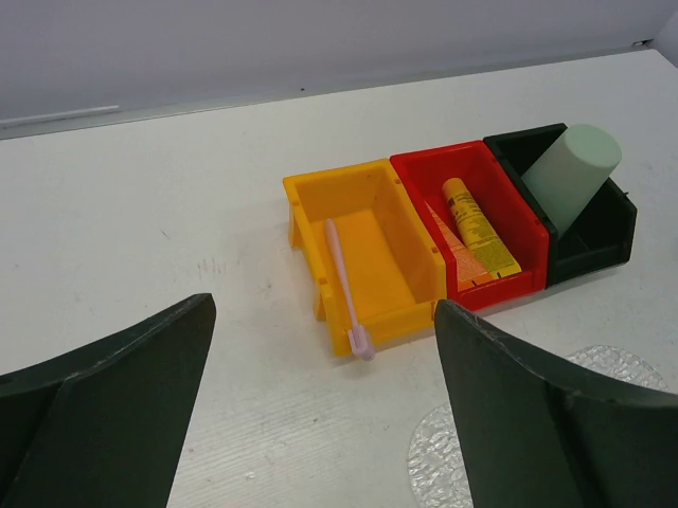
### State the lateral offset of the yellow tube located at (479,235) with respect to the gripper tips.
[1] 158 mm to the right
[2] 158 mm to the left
1

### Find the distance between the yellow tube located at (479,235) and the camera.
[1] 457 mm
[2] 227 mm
1

